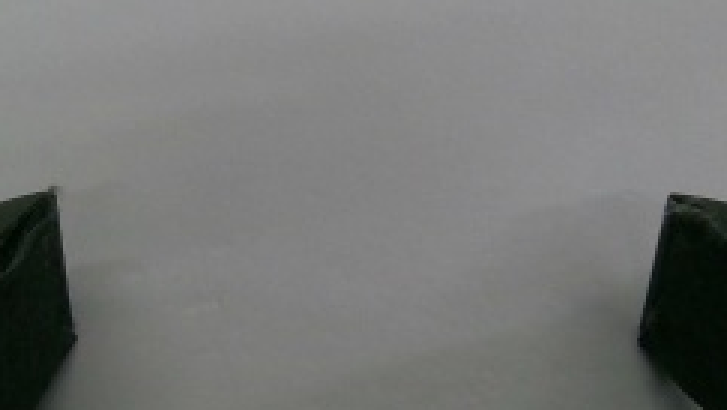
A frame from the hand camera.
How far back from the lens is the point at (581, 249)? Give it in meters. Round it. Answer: Roughly 0.11 meters from the viewpoint.
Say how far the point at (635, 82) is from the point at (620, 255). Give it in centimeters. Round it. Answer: My estimate is 5 centimeters.
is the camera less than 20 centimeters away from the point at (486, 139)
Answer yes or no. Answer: yes
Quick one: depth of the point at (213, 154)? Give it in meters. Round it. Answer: Somewhere near 0.12 meters.
